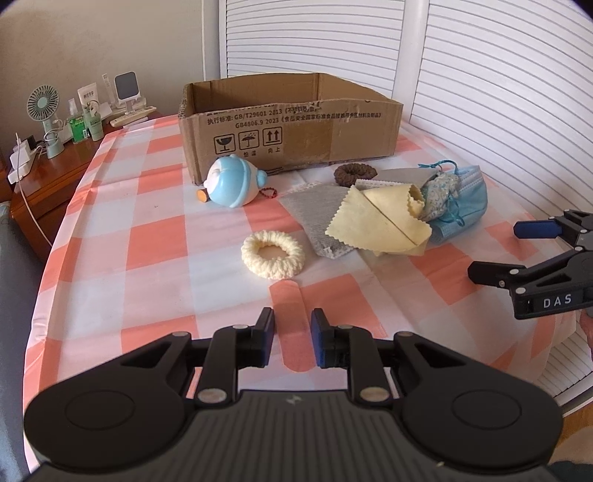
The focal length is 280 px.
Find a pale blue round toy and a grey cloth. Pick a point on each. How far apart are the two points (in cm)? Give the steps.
Pale blue round toy: at (232, 184), depth ≈ 22.3 cm
Grey cloth: at (315, 211), depth ≈ 22.3 cm
Offset across the image ≈ 7.3 cm
Depth offset = 22.3 − 22.3 = 0.0 cm
Total distance = √(offset across the image² + depth offset²) = √(7.3² + 0.0²) = 7.3 cm
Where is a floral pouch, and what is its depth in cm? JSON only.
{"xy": [439, 195], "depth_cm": 21.3}
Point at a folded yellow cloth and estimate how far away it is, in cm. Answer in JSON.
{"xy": [382, 223], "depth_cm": 20.1}
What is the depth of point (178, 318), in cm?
16.8
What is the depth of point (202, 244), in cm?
21.8
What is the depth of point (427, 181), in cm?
22.8
